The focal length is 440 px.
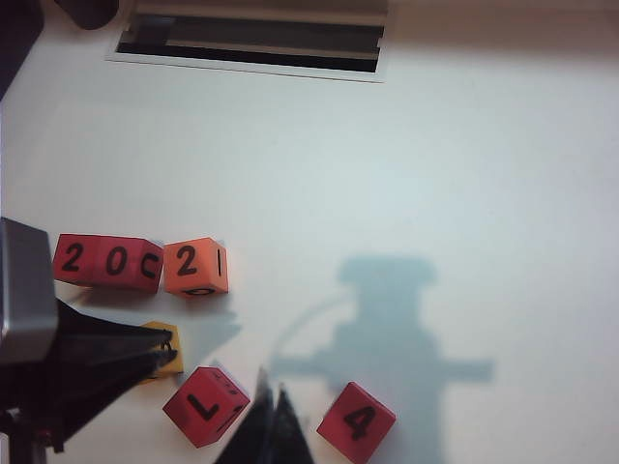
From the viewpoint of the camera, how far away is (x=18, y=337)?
0.623 ft

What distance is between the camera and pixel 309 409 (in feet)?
1.448

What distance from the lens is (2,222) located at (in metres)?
0.203

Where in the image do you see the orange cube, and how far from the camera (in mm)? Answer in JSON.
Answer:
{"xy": [195, 268], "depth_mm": 454}

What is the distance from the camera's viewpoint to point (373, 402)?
38.8cm

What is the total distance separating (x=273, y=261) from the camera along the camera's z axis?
0.496m

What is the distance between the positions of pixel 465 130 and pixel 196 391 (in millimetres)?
400

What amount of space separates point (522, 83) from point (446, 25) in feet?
0.404

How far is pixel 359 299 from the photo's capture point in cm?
46.7

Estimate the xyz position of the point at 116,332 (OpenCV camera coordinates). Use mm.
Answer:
(-129, 66, 287)

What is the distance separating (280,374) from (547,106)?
41.9 centimetres

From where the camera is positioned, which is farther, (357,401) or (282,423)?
(357,401)

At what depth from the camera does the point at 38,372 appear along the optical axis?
242 mm

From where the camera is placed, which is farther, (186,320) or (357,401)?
(186,320)

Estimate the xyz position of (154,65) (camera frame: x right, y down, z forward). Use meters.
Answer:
(-0.223, -0.229, 0.612)

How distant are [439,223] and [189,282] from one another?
0.273 meters

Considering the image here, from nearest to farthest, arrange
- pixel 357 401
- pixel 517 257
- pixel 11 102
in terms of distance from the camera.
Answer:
pixel 357 401 → pixel 517 257 → pixel 11 102

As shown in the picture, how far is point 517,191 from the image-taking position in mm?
476
